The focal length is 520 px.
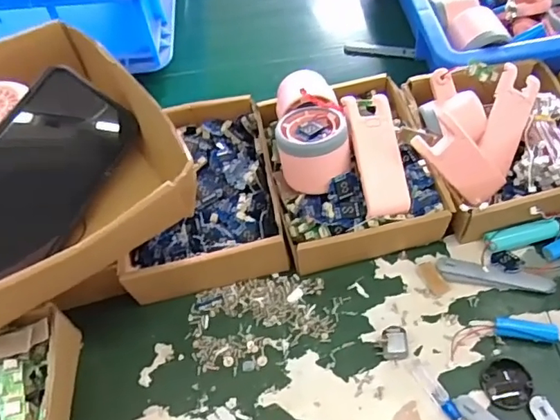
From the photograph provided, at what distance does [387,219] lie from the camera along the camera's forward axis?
1.375 ft

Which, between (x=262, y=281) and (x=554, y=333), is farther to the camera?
(x=262, y=281)

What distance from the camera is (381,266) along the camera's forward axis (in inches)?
17.88

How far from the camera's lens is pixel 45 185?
0.430 metres

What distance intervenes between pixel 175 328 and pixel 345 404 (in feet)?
0.494

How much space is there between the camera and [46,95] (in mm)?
425

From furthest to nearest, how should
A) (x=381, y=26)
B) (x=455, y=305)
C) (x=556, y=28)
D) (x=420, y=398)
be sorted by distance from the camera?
1. (x=381, y=26)
2. (x=556, y=28)
3. (x=455, y=305)
4. (x=420, y=398)

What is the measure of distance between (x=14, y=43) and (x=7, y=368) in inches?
10.58

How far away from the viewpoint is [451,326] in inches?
16.27

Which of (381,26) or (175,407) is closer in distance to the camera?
(175,407)

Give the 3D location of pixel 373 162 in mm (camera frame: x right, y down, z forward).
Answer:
(76, -38, 419)

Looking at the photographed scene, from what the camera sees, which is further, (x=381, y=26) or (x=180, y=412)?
(x=381, y=26)

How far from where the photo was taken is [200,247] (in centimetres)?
45.0

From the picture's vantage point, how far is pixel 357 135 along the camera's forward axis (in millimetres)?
419

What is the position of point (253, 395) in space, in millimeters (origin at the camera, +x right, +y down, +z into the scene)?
(-18, 140, 403)

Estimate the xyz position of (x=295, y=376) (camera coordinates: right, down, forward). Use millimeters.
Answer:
(13, 128, 407)

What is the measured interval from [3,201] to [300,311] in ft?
0.768

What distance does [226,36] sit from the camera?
0.889 m

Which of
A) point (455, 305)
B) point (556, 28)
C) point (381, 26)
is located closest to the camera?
point (455, 305)

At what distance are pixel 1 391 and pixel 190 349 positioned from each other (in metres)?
0.125

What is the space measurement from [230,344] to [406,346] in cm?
13.9

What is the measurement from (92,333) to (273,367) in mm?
149

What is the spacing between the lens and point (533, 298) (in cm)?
41.3
